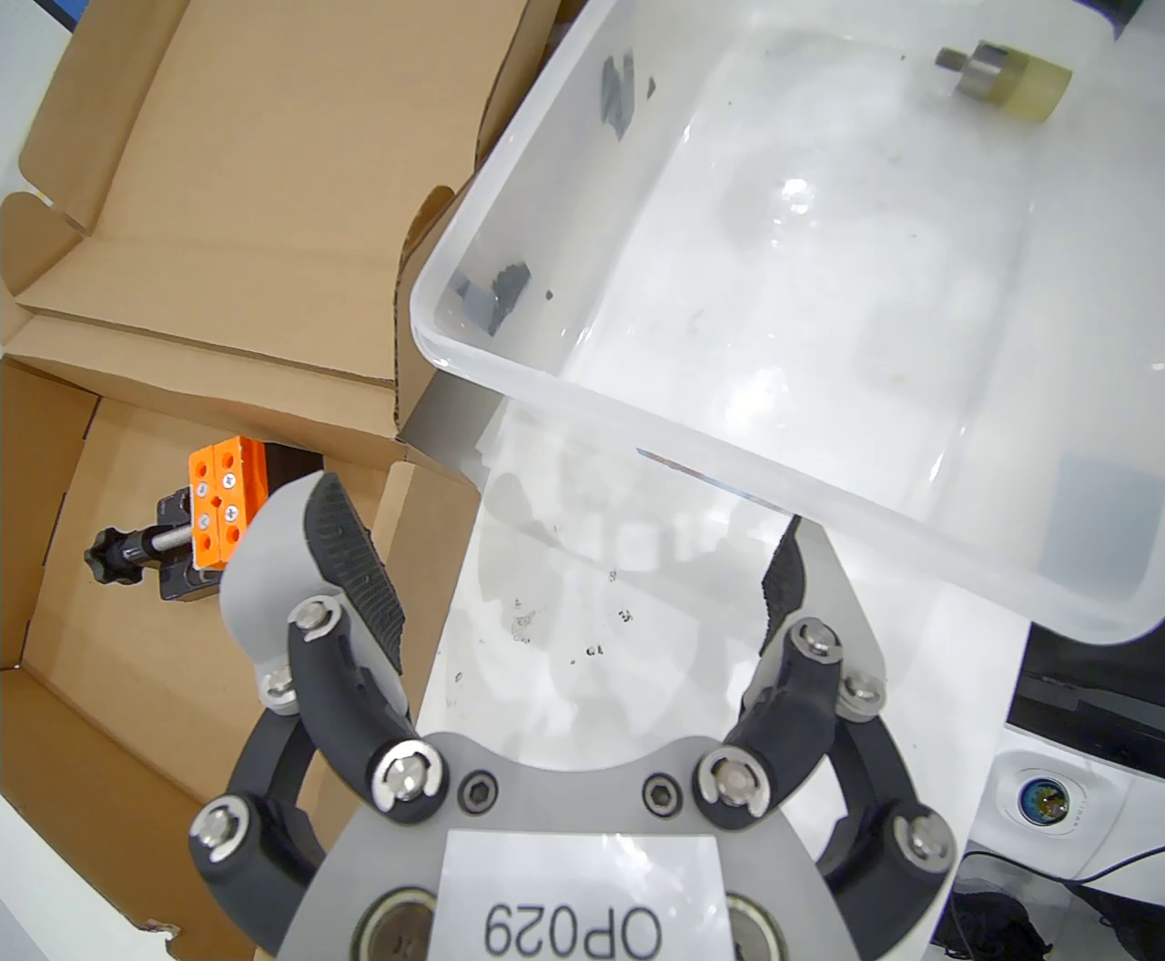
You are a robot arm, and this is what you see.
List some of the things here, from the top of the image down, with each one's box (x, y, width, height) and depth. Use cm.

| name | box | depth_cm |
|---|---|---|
| clear plastic bin | [411, 0, 754, 642] | 19.1 |
| brown cardboard box | [0, 0, 557, 958] | 22.8 |
| orange and black clamp | [84, 436, 239, 165] | 19.1 |

